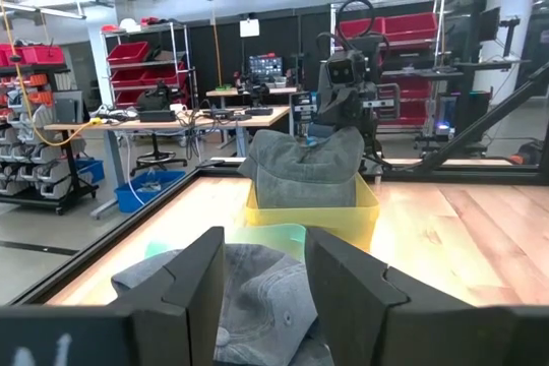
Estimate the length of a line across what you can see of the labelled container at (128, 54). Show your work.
Physical span ≈ 63.4 cm
Opposite edges: (108, 56), (148, 51)
Span in the image = √((148 - 108)² + (56 - 51)²) = 40 px
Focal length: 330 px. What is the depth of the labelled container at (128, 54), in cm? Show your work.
Distance from the camera = focal length × physical span / span in the image = 330 × 63.4 / 40 = 523.0 cm
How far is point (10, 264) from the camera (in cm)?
221.0
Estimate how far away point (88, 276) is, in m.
0.457
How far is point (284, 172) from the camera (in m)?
0.513
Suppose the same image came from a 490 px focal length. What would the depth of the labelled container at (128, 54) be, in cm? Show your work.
Distance from the camera = focal length × physical span / span in the image = 490 × 63.4 / 40 = 776.6 cm
